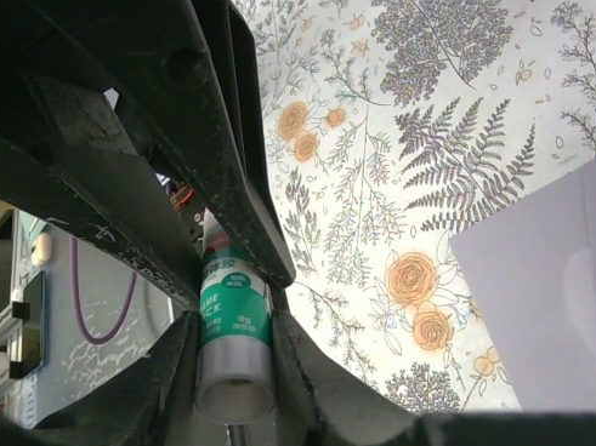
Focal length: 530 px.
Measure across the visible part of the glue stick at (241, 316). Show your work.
Real size ≈ 1.8 cm
Edges: (202, 316), (270, 316)
Size in the image = 270 - 202 = 68 px
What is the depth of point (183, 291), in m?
0.15
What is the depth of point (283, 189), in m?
0.50
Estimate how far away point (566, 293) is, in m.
0.31
